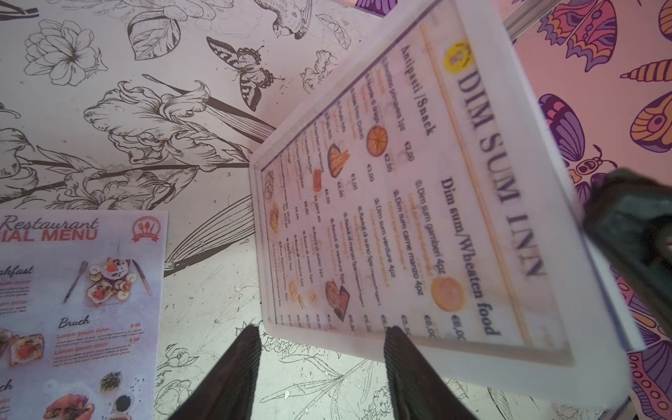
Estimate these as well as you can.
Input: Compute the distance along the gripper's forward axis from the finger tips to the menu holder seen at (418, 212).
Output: ~3.9 centimetres
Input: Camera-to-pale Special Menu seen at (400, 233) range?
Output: ~12.1 centimetres
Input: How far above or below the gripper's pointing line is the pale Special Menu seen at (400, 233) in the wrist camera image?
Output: 2.1 centimetres up
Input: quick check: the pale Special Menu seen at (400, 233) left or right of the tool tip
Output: right
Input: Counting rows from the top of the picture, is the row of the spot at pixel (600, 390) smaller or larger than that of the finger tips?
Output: larger
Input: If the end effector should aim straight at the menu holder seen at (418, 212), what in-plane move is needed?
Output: 4.6 centimetres right / 3.4 centimetres up
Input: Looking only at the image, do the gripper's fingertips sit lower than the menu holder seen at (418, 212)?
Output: yes
